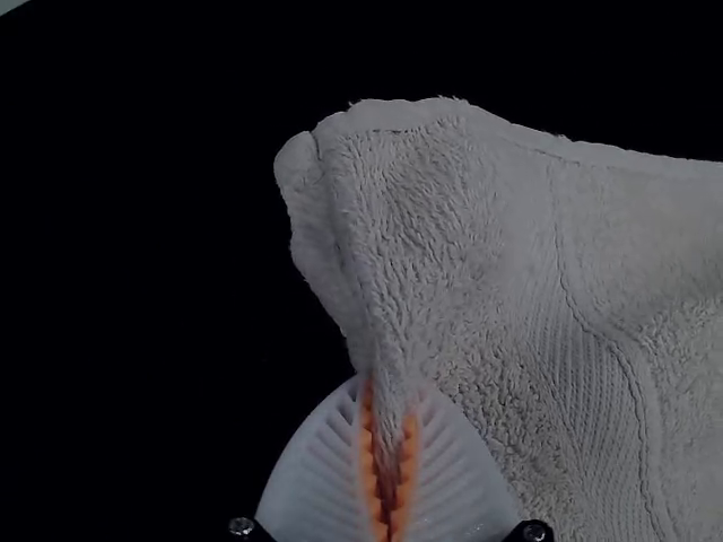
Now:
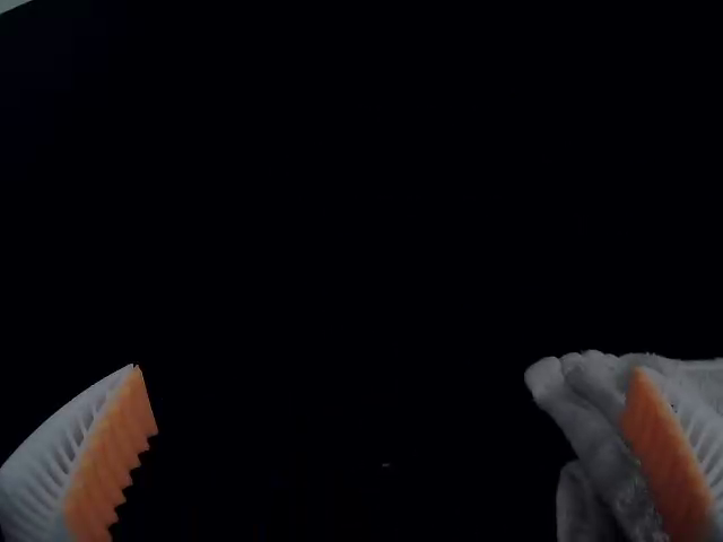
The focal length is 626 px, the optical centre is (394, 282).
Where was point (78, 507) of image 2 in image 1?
on the gripper
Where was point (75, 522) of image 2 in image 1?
on the gripper
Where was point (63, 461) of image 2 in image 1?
on the gripper
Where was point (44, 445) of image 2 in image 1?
on the gripper
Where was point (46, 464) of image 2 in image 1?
on the gripper
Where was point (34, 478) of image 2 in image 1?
on the gripper
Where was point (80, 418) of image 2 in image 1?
on the gripper
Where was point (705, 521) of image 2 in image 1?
on the gripper
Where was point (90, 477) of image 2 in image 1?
on the gripper
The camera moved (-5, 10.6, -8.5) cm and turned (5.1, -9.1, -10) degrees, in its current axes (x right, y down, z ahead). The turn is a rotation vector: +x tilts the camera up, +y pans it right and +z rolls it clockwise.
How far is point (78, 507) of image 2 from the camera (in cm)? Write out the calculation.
Match in image 1: it moves with the camera, so can't triangulate
Depth by eye ≈ 8.5 cm
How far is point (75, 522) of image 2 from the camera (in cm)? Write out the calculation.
Match in image 1: it moves with the camera, so can't triangulate
Depth by eye ≈ 8.3 cm
